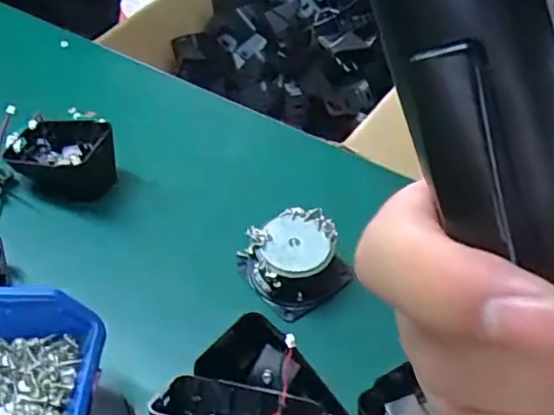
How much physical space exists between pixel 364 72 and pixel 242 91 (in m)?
0.172

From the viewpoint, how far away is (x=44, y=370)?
265mm

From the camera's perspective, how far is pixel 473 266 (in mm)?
111

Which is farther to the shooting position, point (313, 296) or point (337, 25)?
point (337, 25)

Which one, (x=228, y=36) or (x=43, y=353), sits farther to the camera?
(x=228, y=36)

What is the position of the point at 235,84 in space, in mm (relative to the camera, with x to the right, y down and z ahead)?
(-60, -176, 838)

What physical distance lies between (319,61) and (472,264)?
0.722 metres

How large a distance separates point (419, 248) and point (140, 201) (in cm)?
29.5

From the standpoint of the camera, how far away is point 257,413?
10.55 inches

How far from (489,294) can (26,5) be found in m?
0.774

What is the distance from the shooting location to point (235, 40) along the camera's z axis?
86.3cm

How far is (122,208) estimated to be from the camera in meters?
0.382

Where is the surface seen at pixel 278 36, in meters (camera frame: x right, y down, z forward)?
(0.002, -0.251, 0.860)

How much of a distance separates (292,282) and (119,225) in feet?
0.435

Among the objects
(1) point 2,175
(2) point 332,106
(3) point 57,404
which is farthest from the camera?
(2) point 332,106

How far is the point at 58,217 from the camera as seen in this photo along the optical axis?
1.232 ft

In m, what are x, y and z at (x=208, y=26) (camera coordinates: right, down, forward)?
(-0.104, -0.275, 0.890)

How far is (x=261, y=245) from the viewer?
322mm

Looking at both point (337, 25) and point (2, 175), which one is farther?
point (337, 25)

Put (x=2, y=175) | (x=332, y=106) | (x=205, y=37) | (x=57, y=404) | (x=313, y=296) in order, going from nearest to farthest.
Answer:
(x=57, y=404)
(x=313, y=296)
(x=2, y=175)
(x=332, y=106)
(x=205, y=37)

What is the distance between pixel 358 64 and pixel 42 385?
643mm

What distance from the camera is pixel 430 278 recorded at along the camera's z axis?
0.372 feet

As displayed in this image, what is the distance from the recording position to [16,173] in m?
0.387
